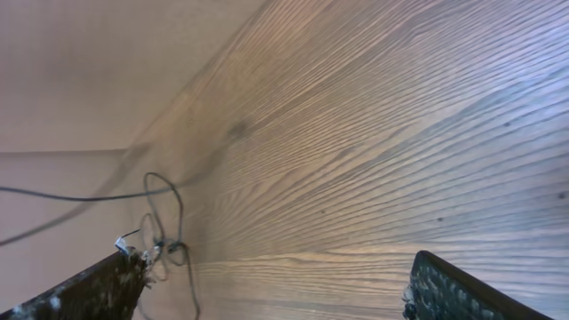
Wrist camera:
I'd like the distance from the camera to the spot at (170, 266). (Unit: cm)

75.7

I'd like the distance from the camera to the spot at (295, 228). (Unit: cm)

42.8

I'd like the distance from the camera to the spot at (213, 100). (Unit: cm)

55.5

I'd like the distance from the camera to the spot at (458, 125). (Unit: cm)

27.1

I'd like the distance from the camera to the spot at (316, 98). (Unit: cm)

38.5

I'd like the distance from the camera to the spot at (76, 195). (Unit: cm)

86.6

